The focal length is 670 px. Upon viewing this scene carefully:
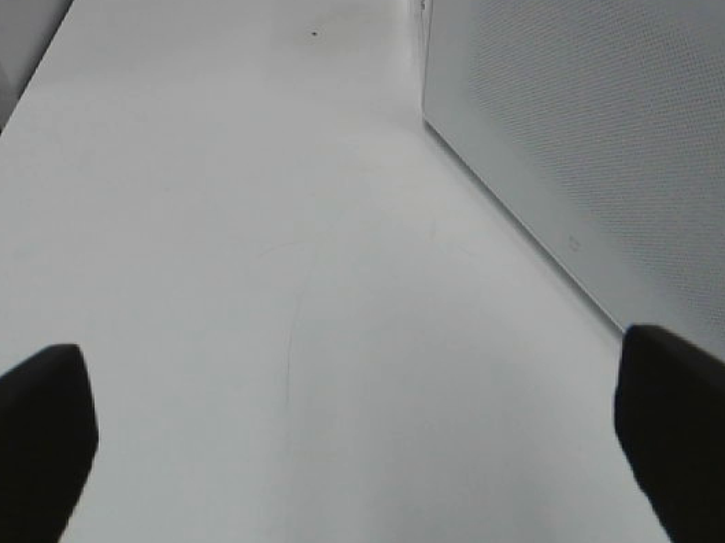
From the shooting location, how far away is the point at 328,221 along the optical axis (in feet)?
1.573

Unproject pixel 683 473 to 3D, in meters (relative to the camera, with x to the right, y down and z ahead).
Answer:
(0.048, 0.030, 0.105)

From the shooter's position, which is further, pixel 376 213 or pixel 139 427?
pixel 376 213

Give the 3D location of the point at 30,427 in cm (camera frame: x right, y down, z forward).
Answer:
(-4.9, 2.3, 10.1)

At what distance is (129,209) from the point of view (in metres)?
0.489

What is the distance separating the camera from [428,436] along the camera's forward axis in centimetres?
38.2

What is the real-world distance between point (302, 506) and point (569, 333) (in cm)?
19.0

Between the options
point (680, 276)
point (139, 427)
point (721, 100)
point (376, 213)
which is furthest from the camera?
point (376, 213)

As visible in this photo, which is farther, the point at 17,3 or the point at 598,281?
the point at 17,3

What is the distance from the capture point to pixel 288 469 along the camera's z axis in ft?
1.217

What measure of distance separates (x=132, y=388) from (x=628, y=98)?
12.35 inches

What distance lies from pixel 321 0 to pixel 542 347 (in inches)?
16.67

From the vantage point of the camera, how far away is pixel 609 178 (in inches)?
14.39

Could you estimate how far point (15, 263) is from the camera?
459 millimetres

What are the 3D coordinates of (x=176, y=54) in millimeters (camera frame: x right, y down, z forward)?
(-169, -197, 606)

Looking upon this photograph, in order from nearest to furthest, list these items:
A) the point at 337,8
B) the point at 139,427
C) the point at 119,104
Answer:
the point at 139,427 < the point at 119,104 < the point at 337,8

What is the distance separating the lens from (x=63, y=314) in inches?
17.07

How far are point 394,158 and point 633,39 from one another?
232mm

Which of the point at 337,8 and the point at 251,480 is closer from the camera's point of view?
the point at 251,480

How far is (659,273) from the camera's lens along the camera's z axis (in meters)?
0.360

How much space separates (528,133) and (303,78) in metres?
0.242

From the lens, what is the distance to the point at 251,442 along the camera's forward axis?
38.1cm

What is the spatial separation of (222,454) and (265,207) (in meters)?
0.184
